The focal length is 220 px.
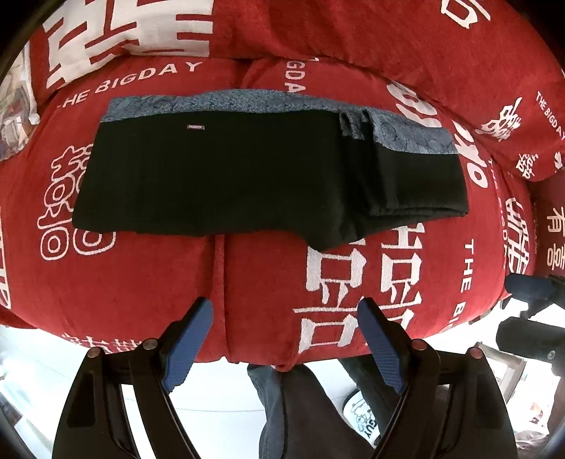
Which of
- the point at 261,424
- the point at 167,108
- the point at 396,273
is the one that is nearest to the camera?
the point at 167,108

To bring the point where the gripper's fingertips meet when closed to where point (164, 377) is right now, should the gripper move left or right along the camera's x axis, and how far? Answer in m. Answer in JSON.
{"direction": "left", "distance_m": 0.043}

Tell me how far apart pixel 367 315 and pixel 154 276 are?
23.6cm

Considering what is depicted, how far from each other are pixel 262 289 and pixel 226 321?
0.220ft

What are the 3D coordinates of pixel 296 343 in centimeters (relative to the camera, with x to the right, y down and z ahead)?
(1.7, 13.8, 26.9)

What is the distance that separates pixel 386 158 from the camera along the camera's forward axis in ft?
0.788

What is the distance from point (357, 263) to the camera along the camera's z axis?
26.9cm

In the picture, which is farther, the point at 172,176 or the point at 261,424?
the point at 261,424

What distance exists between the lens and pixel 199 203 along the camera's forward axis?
0.222 meters

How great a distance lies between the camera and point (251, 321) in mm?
262

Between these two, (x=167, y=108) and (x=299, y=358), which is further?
(x=299, y=358)

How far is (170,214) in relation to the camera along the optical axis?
8.39 inches

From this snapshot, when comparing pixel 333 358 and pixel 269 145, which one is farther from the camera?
pixel 333 358

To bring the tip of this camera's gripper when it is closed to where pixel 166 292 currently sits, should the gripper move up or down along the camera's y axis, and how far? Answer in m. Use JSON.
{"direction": "down", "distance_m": 0.030}

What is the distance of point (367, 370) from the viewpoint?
38.3 cm

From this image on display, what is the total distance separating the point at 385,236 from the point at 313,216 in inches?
4.75

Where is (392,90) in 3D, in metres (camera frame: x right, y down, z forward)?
(0.221, -0.307, 0.328)

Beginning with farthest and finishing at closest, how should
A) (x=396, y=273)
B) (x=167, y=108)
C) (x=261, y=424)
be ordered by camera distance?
(x=261, y=424) → (x=396, y=273) → (x=167, y=108)

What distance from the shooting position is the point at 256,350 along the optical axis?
10.85 inches

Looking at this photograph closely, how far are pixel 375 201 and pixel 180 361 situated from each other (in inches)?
9.49

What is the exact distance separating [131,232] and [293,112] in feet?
0.833

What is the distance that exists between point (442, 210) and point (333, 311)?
224 mm

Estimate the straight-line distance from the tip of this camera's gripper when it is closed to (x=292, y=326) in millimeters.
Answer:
153

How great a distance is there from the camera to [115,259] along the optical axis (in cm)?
21.1

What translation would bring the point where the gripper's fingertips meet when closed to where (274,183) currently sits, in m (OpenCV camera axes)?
(-0.010, -0.098, 0.106)

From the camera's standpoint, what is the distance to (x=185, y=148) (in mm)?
224

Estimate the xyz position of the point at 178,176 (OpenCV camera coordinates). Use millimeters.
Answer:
(-120, -73, 220)
